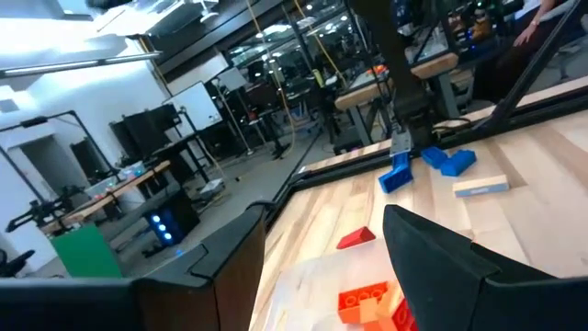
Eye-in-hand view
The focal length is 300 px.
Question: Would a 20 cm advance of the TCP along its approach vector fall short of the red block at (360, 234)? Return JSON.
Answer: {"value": true}

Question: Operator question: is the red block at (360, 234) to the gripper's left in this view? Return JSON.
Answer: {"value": false}

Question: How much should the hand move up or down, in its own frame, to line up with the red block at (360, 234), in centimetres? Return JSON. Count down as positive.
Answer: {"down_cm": 20.7}

